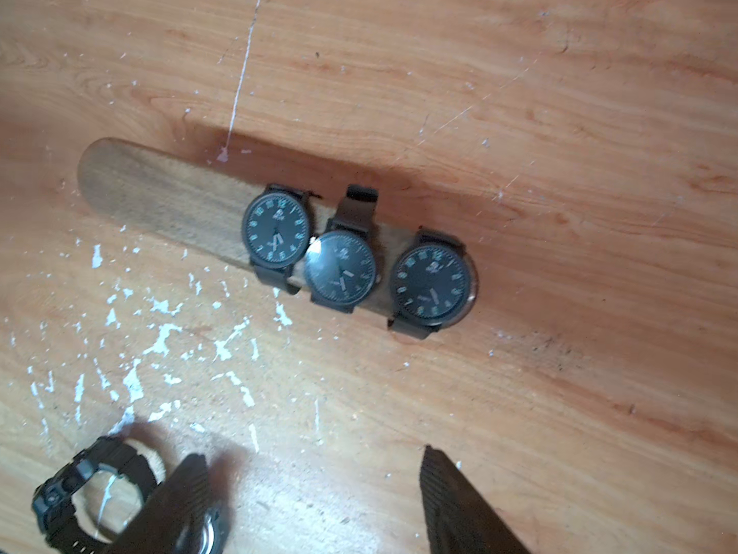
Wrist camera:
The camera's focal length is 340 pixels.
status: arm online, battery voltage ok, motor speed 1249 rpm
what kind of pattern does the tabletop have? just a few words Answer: wood grain with pale scuffs
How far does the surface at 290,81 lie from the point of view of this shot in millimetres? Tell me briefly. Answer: Approximately 301 millimetres.
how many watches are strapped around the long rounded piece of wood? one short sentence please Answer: there are three watches on it.
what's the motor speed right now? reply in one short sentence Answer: the motor speed is 1249 rpm.
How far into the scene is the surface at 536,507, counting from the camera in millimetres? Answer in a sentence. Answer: It's 256 millimetres away.
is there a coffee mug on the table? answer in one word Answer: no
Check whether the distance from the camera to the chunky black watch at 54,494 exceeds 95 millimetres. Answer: Yes.
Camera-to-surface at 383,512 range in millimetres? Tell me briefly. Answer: About 251 millimetres from the camera.
